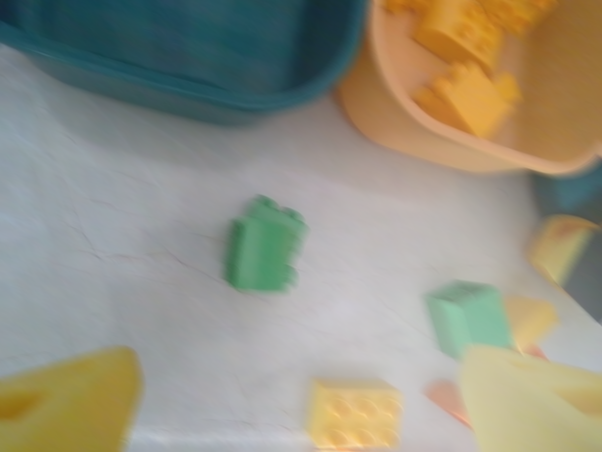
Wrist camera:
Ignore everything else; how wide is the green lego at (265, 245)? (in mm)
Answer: Roughly 33 millimetres
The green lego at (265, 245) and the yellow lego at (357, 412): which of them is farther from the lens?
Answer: The yellow lego
